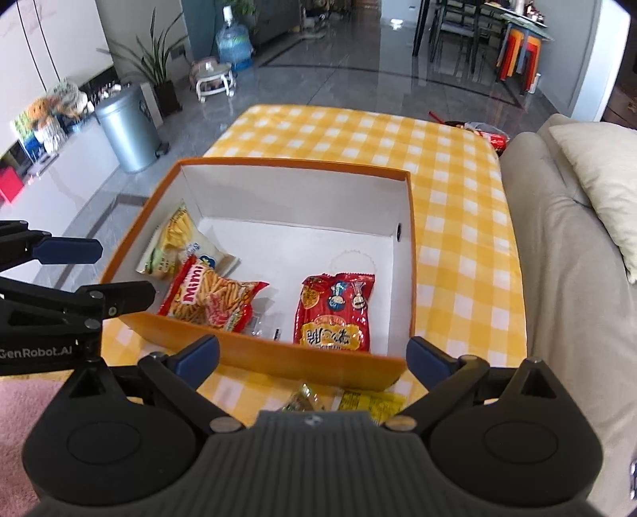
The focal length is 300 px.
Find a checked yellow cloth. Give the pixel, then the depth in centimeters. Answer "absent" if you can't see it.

column 458, row 207, 42.2cm

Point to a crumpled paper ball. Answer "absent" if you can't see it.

absent

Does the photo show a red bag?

yes

